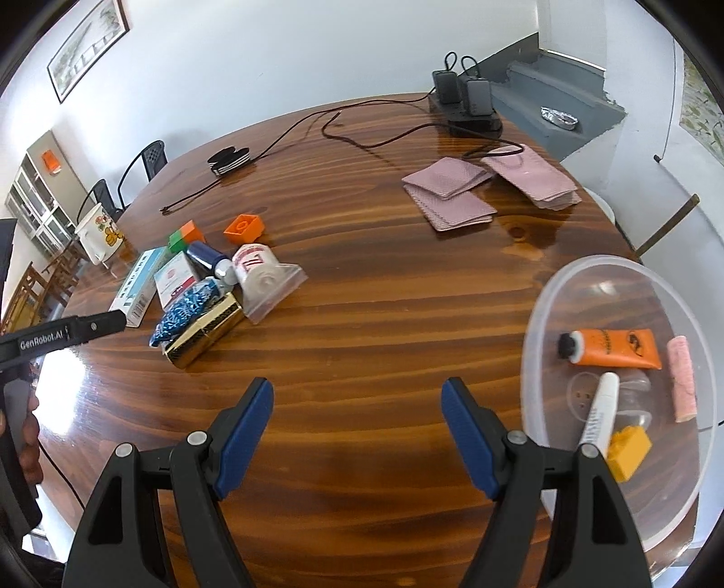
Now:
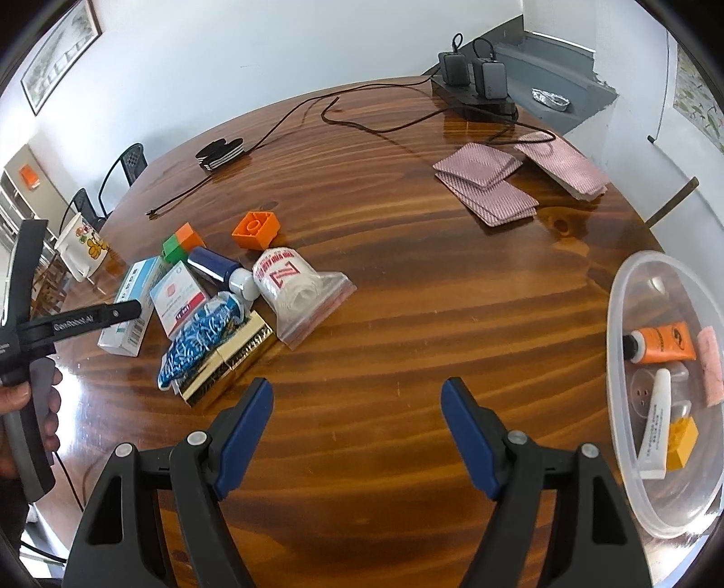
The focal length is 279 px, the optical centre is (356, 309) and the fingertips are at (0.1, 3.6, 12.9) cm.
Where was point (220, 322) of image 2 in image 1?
[202, 298]
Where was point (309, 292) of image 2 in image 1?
[271, 279]
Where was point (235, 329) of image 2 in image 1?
[214, 305]
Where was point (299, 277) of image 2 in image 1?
[263, 266]
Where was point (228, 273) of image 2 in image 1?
[215, 262]
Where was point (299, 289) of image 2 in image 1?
[262, 275]
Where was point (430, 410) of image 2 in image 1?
[352, 381]
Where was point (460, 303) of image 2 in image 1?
[396, 295]
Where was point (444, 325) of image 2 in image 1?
[377, 313]
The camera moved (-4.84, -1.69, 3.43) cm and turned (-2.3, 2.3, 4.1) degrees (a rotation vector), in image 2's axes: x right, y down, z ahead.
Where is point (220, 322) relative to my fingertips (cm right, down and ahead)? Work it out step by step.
Match in image 1: (202, 298)
Lens distortion: too large to triangulate
Depth ≈ 16.9 cm
Right of the camera ≈ -9.0 cm
Down from the camera ≈ 0.8 cm
From the fingertips = (right, down, depth) - fingertips = (-9.0, 0.8, 16.9) - (0.1, 3.6, 12.9) = (-9.1, -2.8, 4.0) cm
Between the fingers? no
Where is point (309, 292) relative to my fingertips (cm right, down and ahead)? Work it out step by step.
Match in image 1: (271, 279)
Lens distortion: too large to triangulate
Depth ≈ 17.0 cm
Right of the camera = (x - centre x) · depth / focal length = (309 - 356) · 17.0 / 279 = -2.9 cm
Down from the camera = (y - centre y) · depth / focal length = (292 - 309) · 17.0 / 279 = -1.0 cm
From the fingertips = (right, down, depth) - fingertips = (-2.9, -1.0, 17.0) - (0.1, 3.6, 12.9) = (-3.0, -4.6, 4.1) cm
Between the fingers? no
